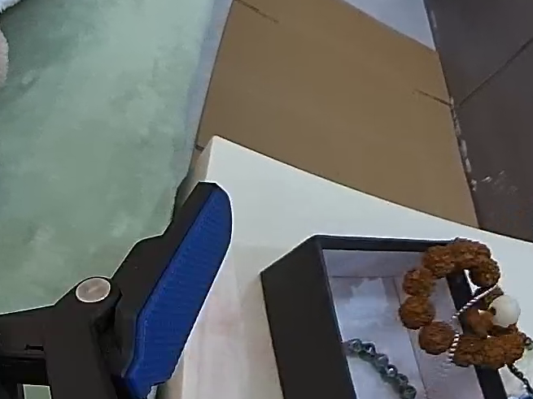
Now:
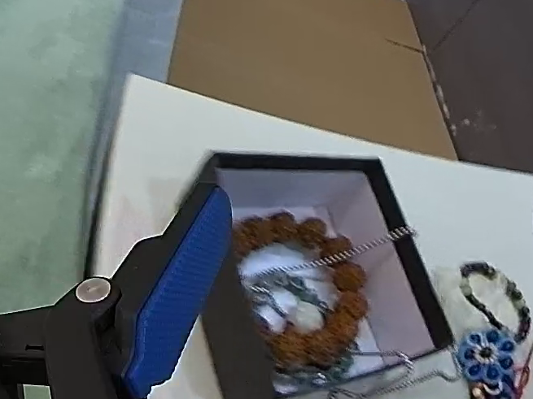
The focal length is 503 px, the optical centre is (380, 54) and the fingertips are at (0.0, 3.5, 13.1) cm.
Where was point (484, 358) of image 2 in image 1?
out of view
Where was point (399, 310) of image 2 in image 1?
[458, 380]
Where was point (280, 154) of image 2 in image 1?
[359, 237]
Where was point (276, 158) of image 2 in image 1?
[355, 240]
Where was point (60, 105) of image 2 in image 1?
[143, 162]
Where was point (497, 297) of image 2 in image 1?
out of view
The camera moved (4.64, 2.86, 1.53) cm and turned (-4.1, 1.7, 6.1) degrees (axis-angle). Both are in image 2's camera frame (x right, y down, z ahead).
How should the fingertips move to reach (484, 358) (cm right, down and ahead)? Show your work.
In image 1: out of view, so can't triangulate
Depth ≈ 27.3 cm
Right of the camera ≈ 6.7 cm
Down from the camera ≈ 19.4 cm
From the fingertips = (right, down, depth) - fingertips = (6.7, 19.4, 27.3) - (0.0, 3.5, 13.1) = (6.7, 15.9, 14.2) cm
If I closed now, would that point be between the fingertips? no
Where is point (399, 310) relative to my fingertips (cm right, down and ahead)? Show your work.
In image 1: (458, 380)
Lens distortion: too large to triangulate
Depth ≈ 24.6 cm
Right of the camera ≈ 1.0 cm
Down from the camera ≈ 13.8 cm
From the fingertips = (right, down, depth) - fingertips = (1.0, 13.8, 24.6) - (0.0, 3.5, 13.1) = (1.0, 10.3, 11.5) cm
If I closed now, would that point be between the fingertips? no
